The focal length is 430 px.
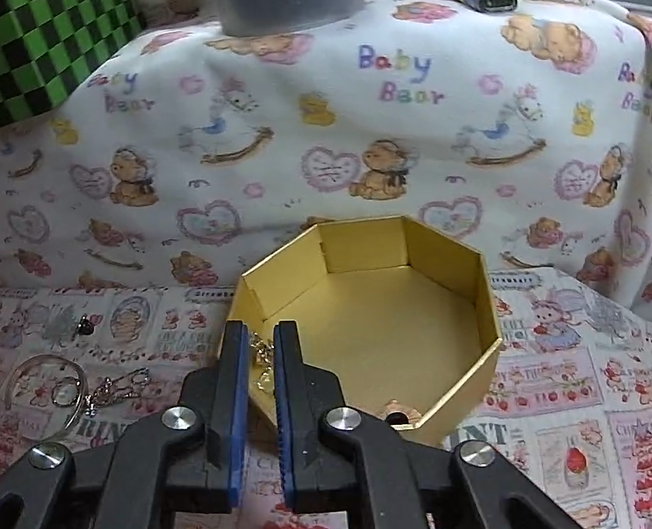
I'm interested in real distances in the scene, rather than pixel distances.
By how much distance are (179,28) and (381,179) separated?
15.1cm

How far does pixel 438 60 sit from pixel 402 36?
1.8cm

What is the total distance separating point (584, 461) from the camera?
0.160 meters

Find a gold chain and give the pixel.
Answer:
(265, 361)

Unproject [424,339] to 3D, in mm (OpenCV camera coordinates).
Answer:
(51, 39, 216)

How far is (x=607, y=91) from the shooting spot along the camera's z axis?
16.8cm

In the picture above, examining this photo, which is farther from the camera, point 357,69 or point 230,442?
point 357,69

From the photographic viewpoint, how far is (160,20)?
0.821ft

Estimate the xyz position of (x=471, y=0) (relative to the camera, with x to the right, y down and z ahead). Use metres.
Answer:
(0.074, -0.122, 0.169)

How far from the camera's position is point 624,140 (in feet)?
0.617

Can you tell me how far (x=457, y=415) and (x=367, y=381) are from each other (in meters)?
0.051

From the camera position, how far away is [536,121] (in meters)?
0.177

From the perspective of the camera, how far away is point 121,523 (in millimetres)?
50

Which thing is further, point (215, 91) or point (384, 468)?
point (215, 91)

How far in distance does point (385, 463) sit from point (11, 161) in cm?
25.8

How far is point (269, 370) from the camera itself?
21.4 cm

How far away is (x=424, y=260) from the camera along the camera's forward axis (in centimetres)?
23.6

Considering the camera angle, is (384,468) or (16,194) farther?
(16,194)
